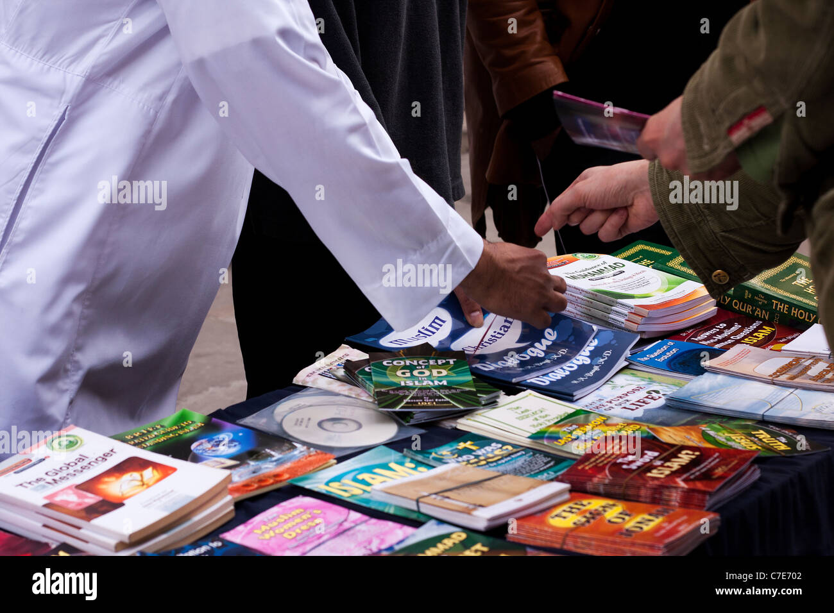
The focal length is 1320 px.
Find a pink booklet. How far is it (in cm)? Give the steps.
Location: (315, 529)
Opposite edges: (220, 535), (414, 531)
Size in the image = √((414 − 220)² + (535 − 531)²) = 194 px
Real size ≈ 16.9 cm
Depth = focal length × real size / size in the image = 1320 × 16.9 / 194 = 115.0 cm
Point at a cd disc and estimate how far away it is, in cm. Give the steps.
Location: (338, 425)
Opposite edges: (276, 418), (397, 429)
Size in the image = √((397 − 276)² + (429 − 418)²) = 121 px
Real size ≈ 12.4 cm
Depth = focal length × real size / size in the image = 1320 × 12.4 / 121 = 135.3 cm
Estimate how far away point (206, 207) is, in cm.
147.9
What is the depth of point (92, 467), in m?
1.203
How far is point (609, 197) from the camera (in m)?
1.572
